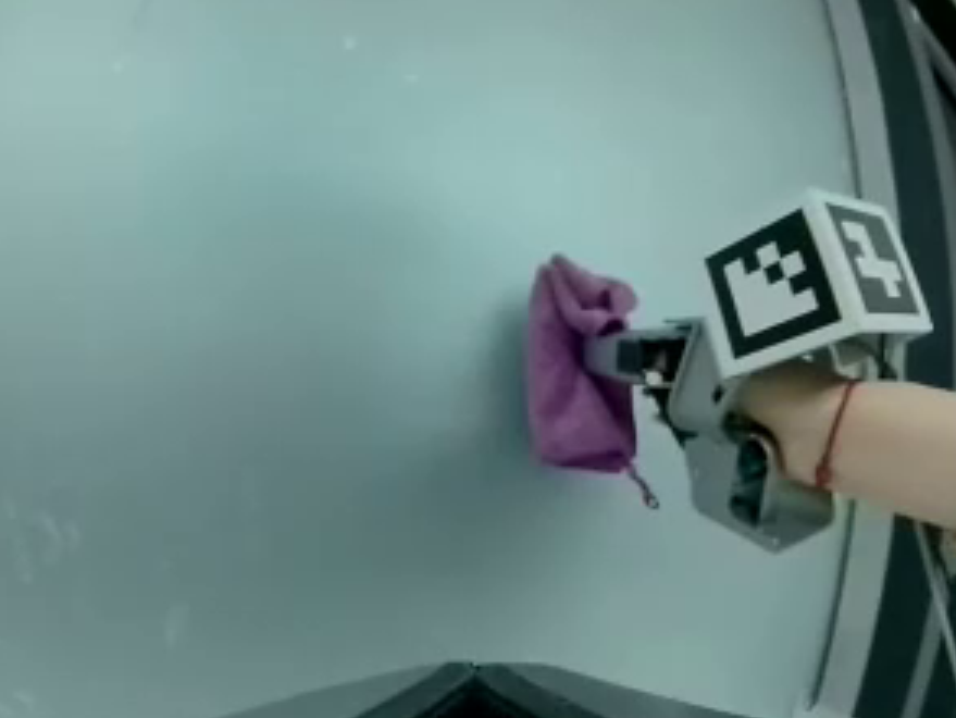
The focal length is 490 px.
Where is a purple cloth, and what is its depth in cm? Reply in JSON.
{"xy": [585, 425], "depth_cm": 31.9}
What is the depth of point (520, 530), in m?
0.339
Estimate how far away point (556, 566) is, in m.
0.350
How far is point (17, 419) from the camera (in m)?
0.223
